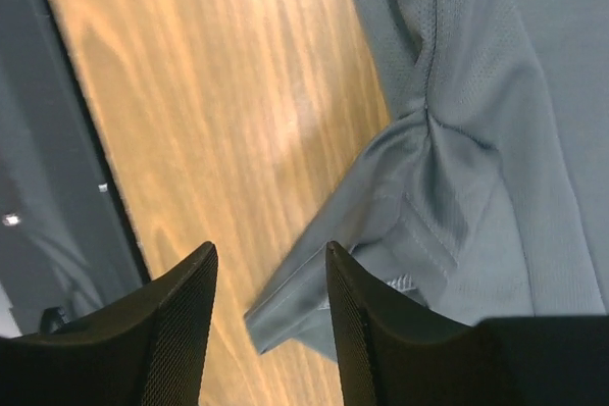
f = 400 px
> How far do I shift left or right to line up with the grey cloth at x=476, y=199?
right: 3.0in
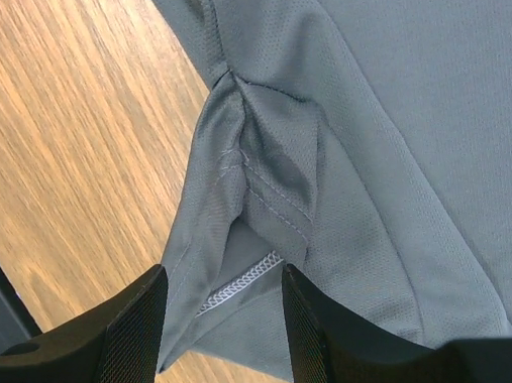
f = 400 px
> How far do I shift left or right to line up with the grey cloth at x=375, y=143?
right: 2.4in
